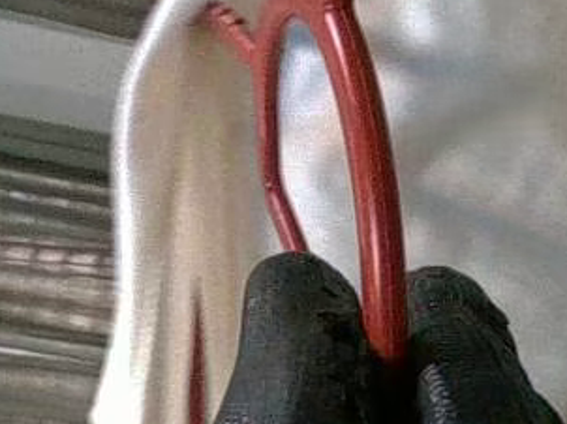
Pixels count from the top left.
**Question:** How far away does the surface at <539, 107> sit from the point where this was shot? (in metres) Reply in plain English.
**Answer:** Along the camera's viewing axis, the surface at <539, 107> is 0.238 m out.

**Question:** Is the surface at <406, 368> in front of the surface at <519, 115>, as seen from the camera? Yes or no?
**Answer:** Yes

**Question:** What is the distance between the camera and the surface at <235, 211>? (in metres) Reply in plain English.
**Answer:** The surface at <235, 211> is at a depth of 0.190 m.

